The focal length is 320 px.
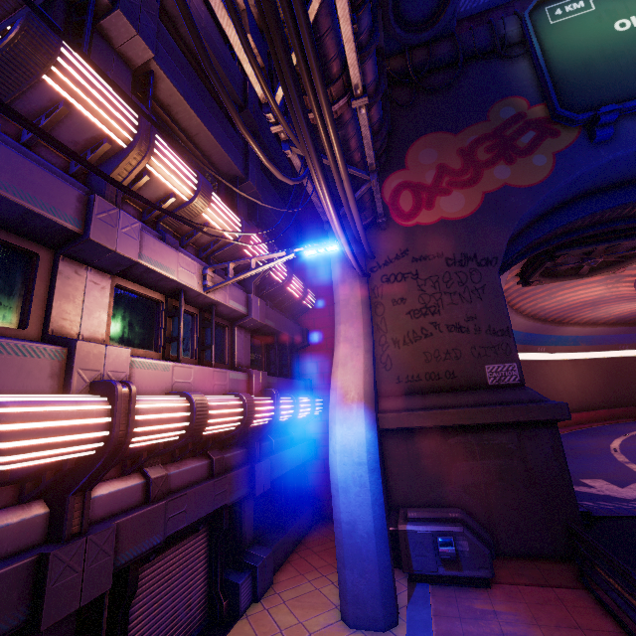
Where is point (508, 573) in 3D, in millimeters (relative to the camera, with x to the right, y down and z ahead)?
(4722, 6349, 7891)

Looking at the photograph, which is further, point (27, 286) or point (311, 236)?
point (311, 236)

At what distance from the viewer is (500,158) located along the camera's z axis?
11781mm

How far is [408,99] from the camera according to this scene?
13484 mm

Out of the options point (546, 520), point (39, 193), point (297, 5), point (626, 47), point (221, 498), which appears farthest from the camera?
point (626, 47)

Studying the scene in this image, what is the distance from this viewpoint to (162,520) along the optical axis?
5316 mm

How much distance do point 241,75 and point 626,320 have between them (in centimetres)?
4993

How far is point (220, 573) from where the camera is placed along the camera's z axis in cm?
713

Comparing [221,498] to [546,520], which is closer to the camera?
[221,498]

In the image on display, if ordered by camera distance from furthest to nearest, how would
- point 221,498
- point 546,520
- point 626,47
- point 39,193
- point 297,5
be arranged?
point 626,47 > point 546,520 > point 221,498 > point 297,5 > point 39,193

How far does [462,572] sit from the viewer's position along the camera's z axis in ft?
24.5

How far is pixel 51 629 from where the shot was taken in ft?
13.0

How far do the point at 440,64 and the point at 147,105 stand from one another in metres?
12.6

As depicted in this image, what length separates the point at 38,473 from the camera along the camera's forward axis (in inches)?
152

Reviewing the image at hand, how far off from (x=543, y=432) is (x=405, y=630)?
20.4ft

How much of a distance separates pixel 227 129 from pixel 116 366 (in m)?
8.17

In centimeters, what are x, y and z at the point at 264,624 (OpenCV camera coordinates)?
(-112, 647, 671)

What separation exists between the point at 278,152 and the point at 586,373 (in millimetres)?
46574

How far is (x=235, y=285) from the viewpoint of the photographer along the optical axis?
940cm

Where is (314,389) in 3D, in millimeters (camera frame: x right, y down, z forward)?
(-151, 3090, 13828)

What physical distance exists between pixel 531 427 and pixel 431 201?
27.5ft

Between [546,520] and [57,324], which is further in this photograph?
[546,520]

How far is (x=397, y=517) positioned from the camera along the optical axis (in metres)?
8.85
